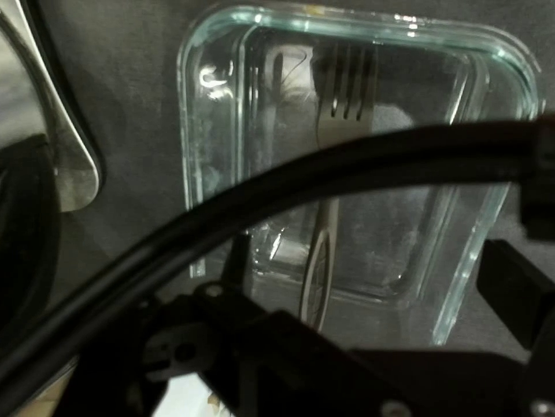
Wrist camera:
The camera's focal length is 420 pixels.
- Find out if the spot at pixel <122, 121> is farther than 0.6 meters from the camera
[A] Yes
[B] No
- B
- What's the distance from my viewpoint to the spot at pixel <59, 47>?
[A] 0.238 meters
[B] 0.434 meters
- A
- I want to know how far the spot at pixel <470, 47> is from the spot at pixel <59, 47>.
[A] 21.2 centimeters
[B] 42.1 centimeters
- A
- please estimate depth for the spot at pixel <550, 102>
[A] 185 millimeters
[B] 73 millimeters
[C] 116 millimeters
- A
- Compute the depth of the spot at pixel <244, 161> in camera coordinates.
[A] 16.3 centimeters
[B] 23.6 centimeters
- B
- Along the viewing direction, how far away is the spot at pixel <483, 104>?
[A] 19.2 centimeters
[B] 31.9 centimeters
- A
